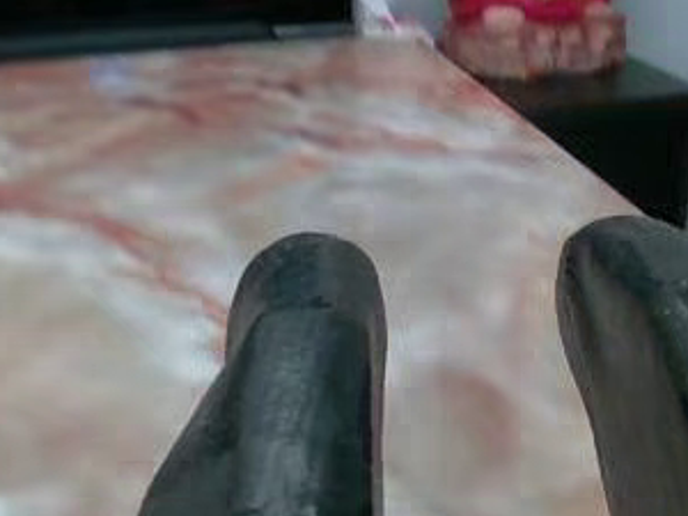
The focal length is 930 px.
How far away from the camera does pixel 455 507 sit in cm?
24.3

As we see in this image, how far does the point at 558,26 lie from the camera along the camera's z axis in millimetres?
1301

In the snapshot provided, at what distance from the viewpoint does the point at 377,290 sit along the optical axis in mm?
93

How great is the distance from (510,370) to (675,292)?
23.3cm

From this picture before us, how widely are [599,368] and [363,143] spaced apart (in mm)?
459

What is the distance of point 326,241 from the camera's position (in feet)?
0.322

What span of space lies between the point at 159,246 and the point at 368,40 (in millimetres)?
453

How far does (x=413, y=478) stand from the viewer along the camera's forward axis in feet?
0.835

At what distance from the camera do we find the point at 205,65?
76.0 cm

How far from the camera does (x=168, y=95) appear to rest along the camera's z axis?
0.669 meters

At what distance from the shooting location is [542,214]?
1.413ft

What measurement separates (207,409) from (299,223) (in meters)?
0.359

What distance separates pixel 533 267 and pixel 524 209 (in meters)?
0.063

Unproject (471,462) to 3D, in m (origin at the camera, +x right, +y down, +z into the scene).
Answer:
(0.036, 0.058, 0.260)

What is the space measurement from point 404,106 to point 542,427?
0.372 metres

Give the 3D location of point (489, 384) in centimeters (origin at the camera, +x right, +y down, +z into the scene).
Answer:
(4.7, 4.1, 29.7)

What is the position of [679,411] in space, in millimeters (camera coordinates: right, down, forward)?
(24, 11, 65)

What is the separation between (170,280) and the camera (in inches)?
14.93
